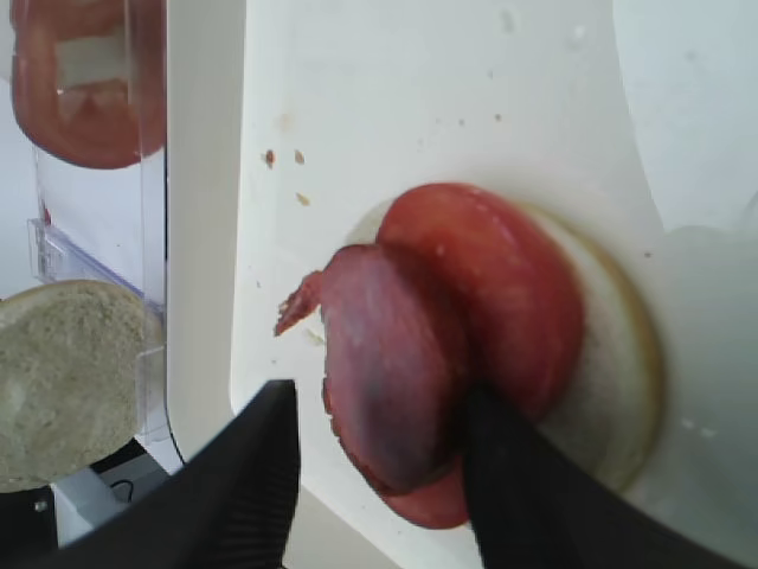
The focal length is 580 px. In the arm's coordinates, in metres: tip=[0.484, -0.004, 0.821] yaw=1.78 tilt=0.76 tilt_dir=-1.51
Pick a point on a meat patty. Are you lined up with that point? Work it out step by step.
Meat patty: at (386, 369)
Going straight down, the gripper lands at: (389, 421)
Error right in the picture ~ -0.002 m
Error up in the picture ~ 0.012 m
Picture right, in the arm's axes = (cos(yaw), sin(yaw)) = (cos(1.78), sin(1.78)) = (-0.208, 0.978)
Picture up, in the arm's axes = (-sin(yaw), cos(yaw)) = (-0.978, -0.208)
Move = error right * picture right + error up * picture up = -0.002 * (-0.208, 0.978) + 0.012 * (-0.978, -0.208) = (-0.011, -0.004) m
Target = tip + move = (0.484, -0.004) + (-0.011, -0.004) = (0.473, -0.008) m
Length of the move = sqrt((-0.011)**2 + (-0.004)**2) = 0.012 m
Lined up (within 0.02 m)? 0.012 < 0.02, so yes
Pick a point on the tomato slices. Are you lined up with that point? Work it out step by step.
Tomato slices: at (515, 298)
Going straight down, the gripper lands at: (389, 421)
Error right in the picture ~ 0.015 m
Error up in the picture ~ 0.026 m
Picture right, in the arm's axes = (cos(yaw), sin(yaw)) = (cos(1.78), sin(1.78)) = (-0.208, 0.978)
Picture up, in the arm's axes = (-sin(yaw), cos(yaw)) = (-0.978, -0.208)
Move = error right * picture right + error up * picture up = 0.015 * (-0.208, 0.978) + 0.026 * (-0.978, -0.208) = (-0.029, 0.009) m
Target = tip + move = (0.484, -0.004) + (-0.029, 0.009) = (0.455, 0.005) m
Length of the move = sqrt((-0.029)**2 + 0.009**2) = 0.030 m
Lined up (within 0.02 m)? 0.030 >= 0.02, so no
